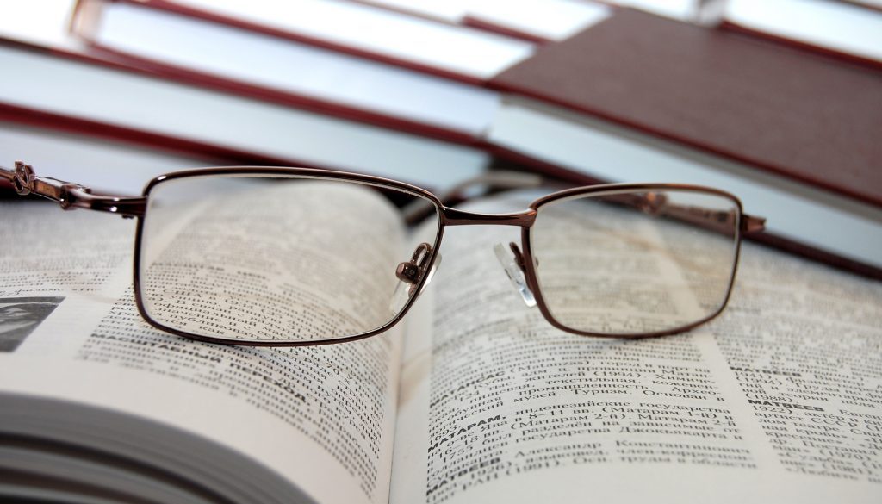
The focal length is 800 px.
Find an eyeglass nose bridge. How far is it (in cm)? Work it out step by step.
Position in the image: (487, 218)
Endpoints: (441, 217), (536, 219)
Apparent size = √((536 − 441)² + (219 − 217)²) = 95 px
Physical size ≈ 1.6 cm
Depth = focal length × physical size ÷ apparent size = 800 × 1.6 ÷ 95 = 13.5 cm
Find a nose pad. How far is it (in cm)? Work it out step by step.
Position in the image: (413, 276)
Endpoints: (392, 312), (431, 245)
Apparent size = √((431 − 392)² + (312 − 245)²) = 78 px
Physical size ≈ 1.3 cm
Depth = focal length × physical size ÷ apparent size = 800 × 1.3 ÷ 78 = 13.3 cm
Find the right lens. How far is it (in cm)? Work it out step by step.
Position in the image: (276, 257)
Endpoints: (139, 257), (432, 254)
Apparent size = √((432 − 139)² + (257 − 254)²) = 293 px
Physical size ≈ 5.2 cm
Depth = focal length × physical size ÷ apparent size = 800 × 5.2 ÷ 293 = 14.2 cm
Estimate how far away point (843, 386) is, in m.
0.12
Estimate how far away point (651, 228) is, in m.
0.17
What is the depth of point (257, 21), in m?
0.17
